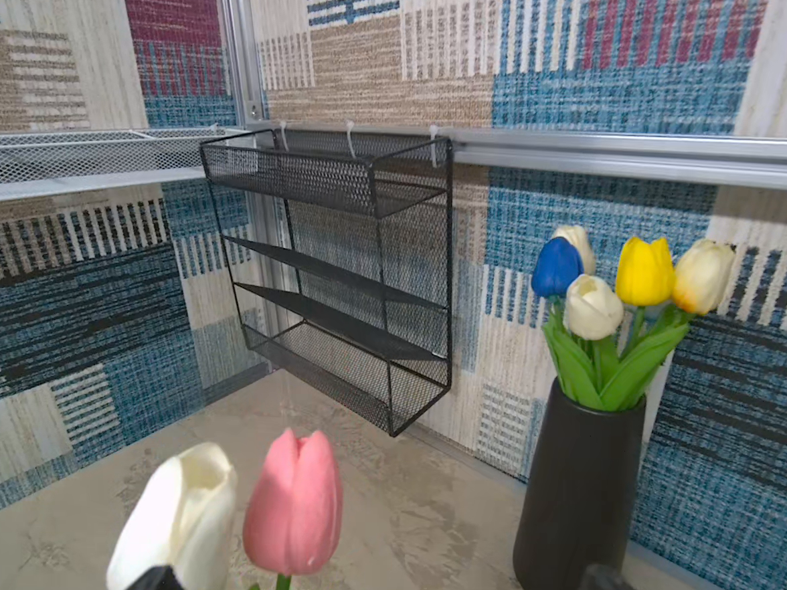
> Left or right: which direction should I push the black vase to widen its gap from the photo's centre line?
right
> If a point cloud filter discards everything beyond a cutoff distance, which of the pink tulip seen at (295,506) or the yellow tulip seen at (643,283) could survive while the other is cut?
the pink tulip
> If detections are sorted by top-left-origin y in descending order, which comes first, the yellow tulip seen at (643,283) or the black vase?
the black vase
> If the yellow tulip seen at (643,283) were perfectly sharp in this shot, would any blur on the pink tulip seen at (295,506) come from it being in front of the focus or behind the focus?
in front of the focus
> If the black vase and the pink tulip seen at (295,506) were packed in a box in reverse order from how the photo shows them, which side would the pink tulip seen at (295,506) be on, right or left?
right
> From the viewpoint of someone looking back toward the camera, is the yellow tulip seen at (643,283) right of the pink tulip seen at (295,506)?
no
